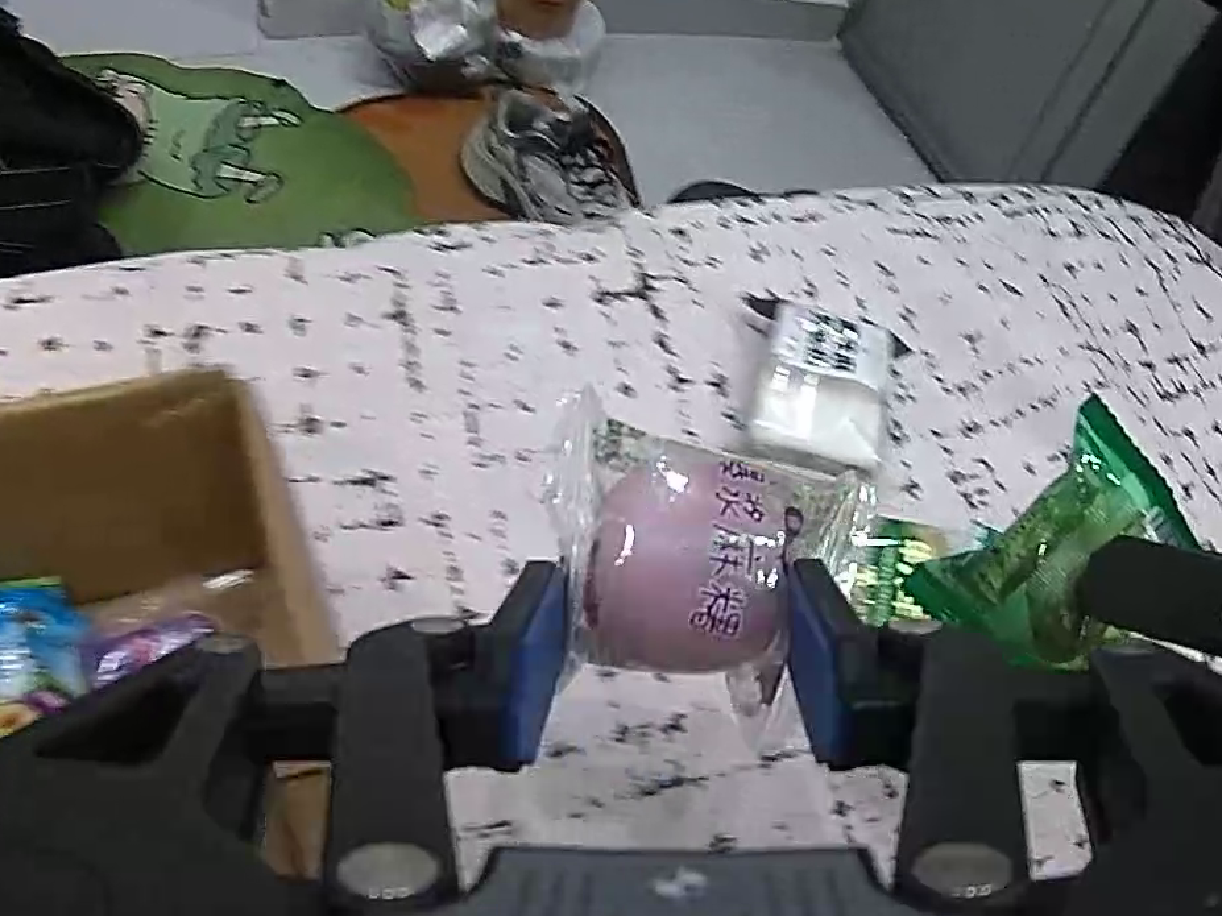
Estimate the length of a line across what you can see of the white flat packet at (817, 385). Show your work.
True size ≈ 5.3 cm
Edge pixels: (752, 375), (885, 396)
Apparent size = sqrt((885 - 752)^2 + (396 - 375)^2) = 135 px
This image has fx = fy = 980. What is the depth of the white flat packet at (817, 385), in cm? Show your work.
Depth = focal length * true size / apparent size = 980 * 5.3 / 135 = 38.5 cm
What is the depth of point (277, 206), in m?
1.014
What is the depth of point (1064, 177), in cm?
121.0
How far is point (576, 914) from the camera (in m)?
0.056
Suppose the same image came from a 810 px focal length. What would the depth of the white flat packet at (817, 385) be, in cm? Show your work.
Depth = focal length * true size / apparent size = 810 * 5.3 / 135 = 31.8 cm
